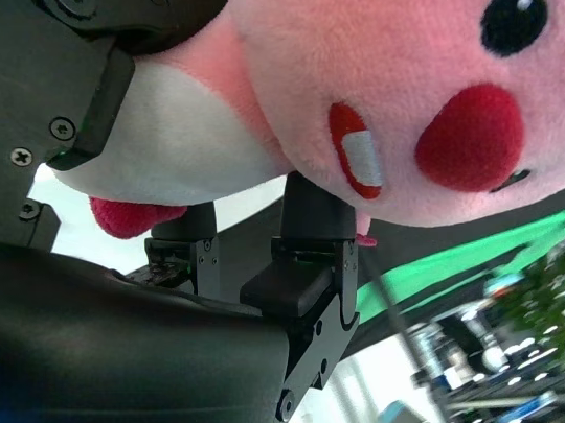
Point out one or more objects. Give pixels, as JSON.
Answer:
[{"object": "doll", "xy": [381, 88]}]

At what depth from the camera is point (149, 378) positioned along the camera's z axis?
6.0cm

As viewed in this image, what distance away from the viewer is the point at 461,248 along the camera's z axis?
0.736 meters

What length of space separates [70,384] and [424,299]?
991 mm

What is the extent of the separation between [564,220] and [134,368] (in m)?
0.945

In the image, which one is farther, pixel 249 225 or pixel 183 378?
pixel 249 225

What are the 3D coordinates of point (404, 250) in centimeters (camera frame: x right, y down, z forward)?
(21.8, 6.9, 73.0)

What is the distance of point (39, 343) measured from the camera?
0.053 m

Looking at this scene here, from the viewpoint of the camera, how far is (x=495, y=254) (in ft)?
2.835

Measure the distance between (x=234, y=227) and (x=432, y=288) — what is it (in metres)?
0.595

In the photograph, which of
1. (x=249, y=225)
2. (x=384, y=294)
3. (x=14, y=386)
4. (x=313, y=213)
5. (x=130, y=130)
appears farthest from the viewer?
(x=384, y=294)

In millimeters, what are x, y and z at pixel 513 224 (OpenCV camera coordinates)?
(420, 23, 732)

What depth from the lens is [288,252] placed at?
0.135 m

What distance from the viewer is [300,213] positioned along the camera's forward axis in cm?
13.3

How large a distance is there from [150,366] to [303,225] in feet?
0.259

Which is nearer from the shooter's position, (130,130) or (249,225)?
(130,130)

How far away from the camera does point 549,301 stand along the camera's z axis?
117.09 inches

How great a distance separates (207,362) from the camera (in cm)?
6.7
